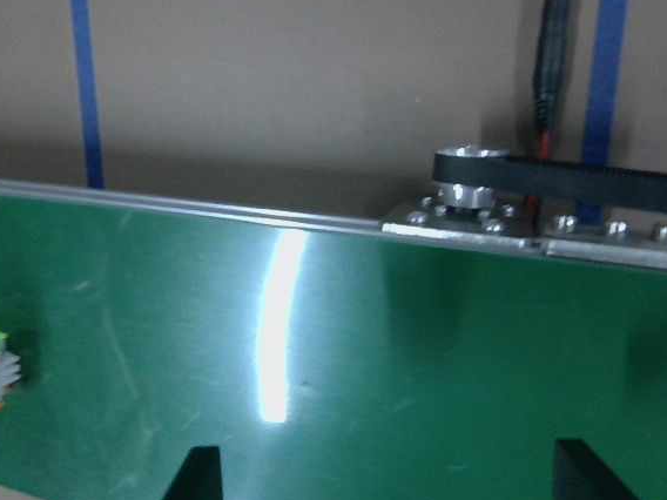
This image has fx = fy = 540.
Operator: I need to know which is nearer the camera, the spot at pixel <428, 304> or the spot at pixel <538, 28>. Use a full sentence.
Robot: Between the spot at pixel <428, 304> and the spot at pixel <538, 28>, the one closer to the camera is the spot at pixel <428, 304>.
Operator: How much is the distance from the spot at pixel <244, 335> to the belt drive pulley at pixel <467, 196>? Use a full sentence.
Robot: Measured point to point, the spot at pixel <244, 335> and the belt drive pulley at pixel <467, 196> are 9.5cm apart.
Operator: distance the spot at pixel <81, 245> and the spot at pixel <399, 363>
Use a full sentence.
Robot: The distance from the spot at pixel <81, 245> to the spot at pixel <399, 363> is 13.3cm.
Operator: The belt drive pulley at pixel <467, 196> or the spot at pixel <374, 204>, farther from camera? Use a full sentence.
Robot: Measured from the camera, the farther of the belt drive pulley at pixel <467, 196> and the spot at pixel <374, 204> is the spot at pixel <374, 204>.
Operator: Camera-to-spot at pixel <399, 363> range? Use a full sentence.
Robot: From the lens, the spot at pixel <399, 363> is about 18.4cm away.
